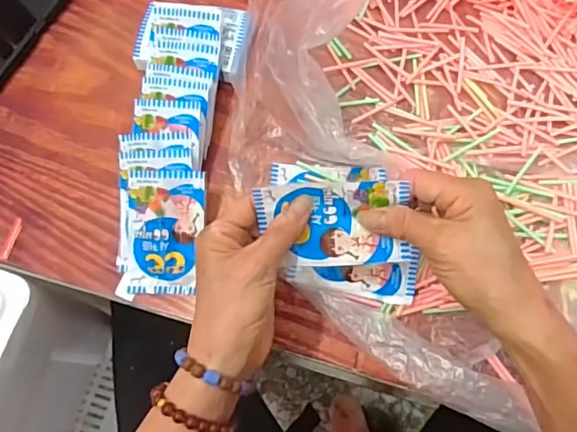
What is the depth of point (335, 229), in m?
0.358
